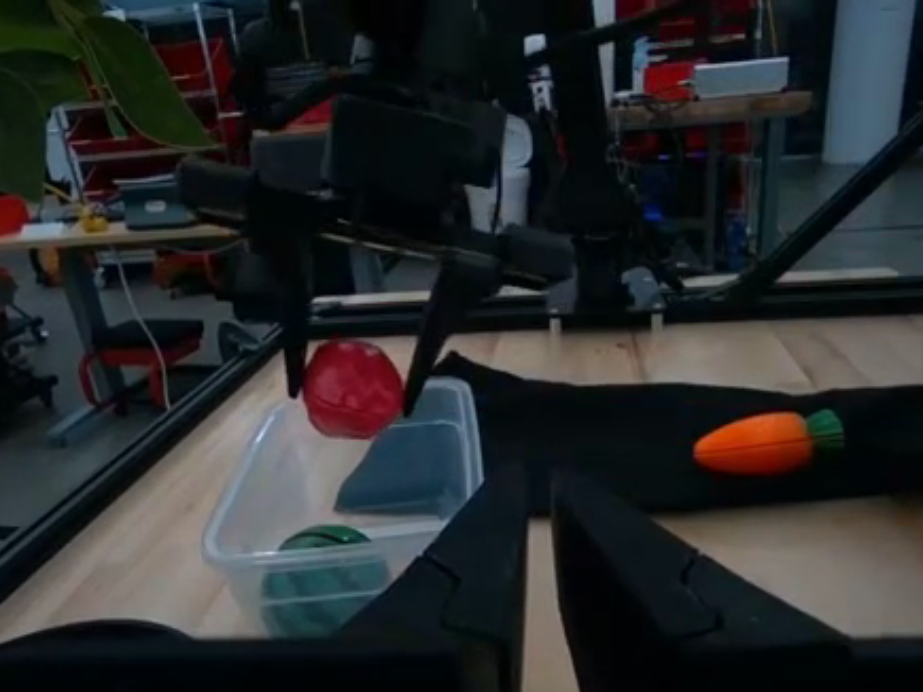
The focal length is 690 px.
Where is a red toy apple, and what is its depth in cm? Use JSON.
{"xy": [353, 381], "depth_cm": 31.9}
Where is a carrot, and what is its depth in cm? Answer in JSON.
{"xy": [762, 446], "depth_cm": 44.0}
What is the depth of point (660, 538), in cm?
7.9
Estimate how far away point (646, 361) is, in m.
0.659
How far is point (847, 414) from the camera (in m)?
0.469
